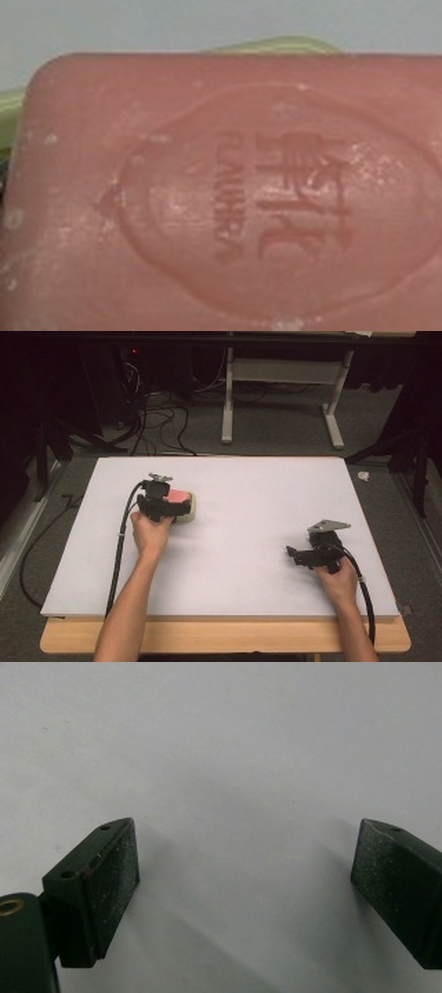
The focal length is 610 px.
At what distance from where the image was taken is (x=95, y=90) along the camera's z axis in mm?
86

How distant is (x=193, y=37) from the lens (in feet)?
0.678

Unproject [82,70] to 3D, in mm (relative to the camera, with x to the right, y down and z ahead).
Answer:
(-20, -14, 88)

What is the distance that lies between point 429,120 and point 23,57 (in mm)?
152

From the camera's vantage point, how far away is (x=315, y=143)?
0.271 ft

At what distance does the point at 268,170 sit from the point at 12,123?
0.096 metres

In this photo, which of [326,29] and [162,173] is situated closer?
[162,173]

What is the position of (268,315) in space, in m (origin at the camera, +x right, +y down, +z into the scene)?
(0.006, 0.018, 0.072)

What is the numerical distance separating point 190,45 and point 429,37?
8.3 centimetres

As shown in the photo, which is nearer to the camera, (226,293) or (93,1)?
(226,293)

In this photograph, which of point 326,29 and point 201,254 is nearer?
point 201,254

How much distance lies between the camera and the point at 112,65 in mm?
89

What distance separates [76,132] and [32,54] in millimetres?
128

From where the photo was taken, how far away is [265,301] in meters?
0.073

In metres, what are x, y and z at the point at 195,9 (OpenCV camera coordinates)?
(-0.009, -0.055, 0.212)

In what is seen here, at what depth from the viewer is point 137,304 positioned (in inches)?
2.88

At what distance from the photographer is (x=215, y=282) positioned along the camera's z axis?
74 mm

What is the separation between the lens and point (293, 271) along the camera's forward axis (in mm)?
75

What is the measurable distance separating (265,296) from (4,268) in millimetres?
33

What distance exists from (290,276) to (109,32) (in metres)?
0.152

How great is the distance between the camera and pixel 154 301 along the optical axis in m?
0.073
